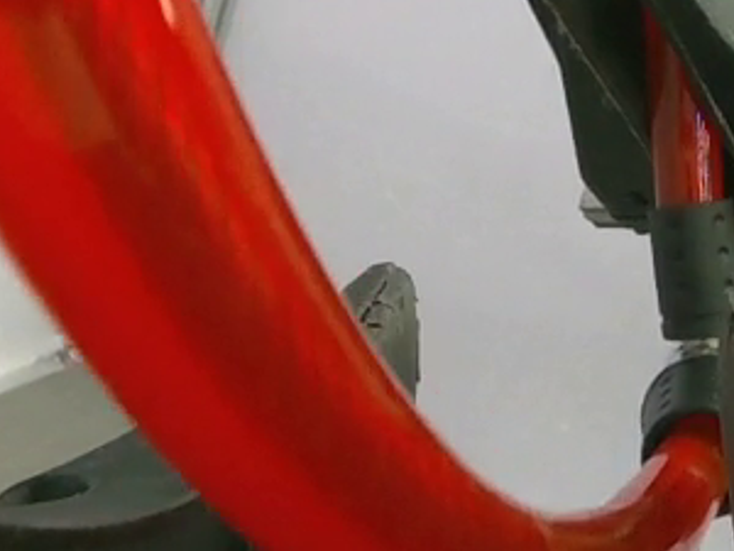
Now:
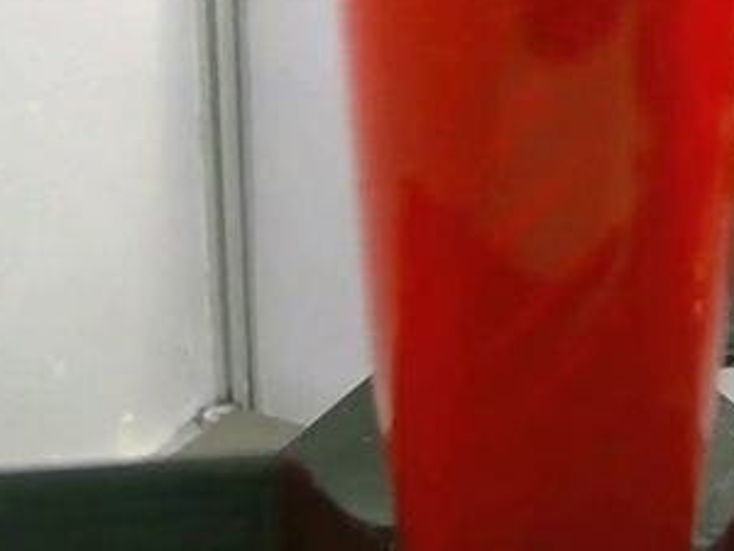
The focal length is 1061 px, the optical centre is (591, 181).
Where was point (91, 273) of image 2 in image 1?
hidden
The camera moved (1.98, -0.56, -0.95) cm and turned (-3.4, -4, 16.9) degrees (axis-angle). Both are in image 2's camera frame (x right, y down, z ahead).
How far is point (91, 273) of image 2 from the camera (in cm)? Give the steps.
Same point in image 1: hidden, so can't triangulate
Depth by eye ≈ 83.0 cm
